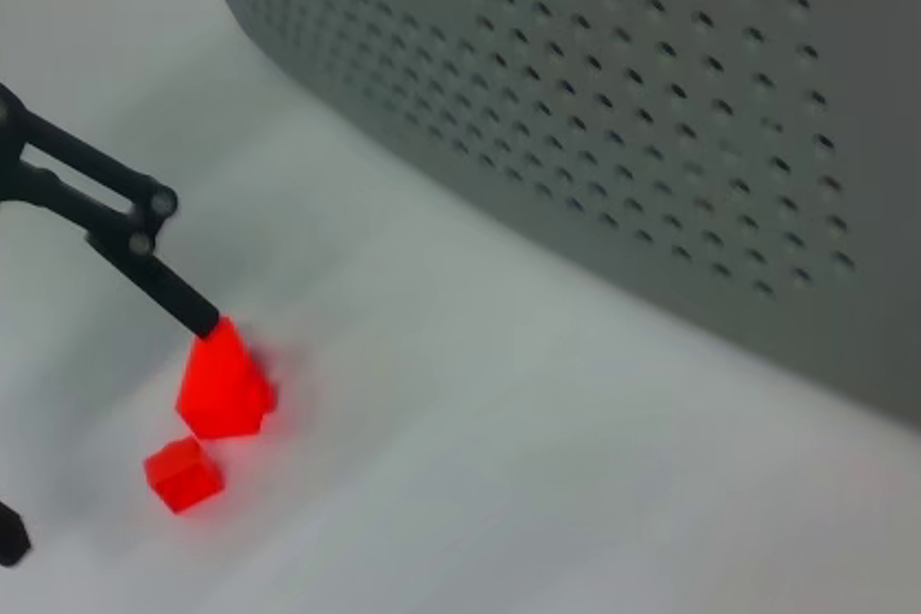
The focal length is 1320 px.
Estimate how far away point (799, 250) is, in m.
0.25
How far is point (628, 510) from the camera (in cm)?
29.2
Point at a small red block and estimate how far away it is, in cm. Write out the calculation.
Location: (180, 473)
Opposite edges: (163, 448), (201, 501)
Size in pixels = √((201 - 163)² + (501 - 448)²) = 65 px
Real size ≈ 1.7 cm
Depth = focal length · real size / size in pixels = 1320 · 1.7 / 65 = 34.5 cm
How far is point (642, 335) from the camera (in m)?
0.32
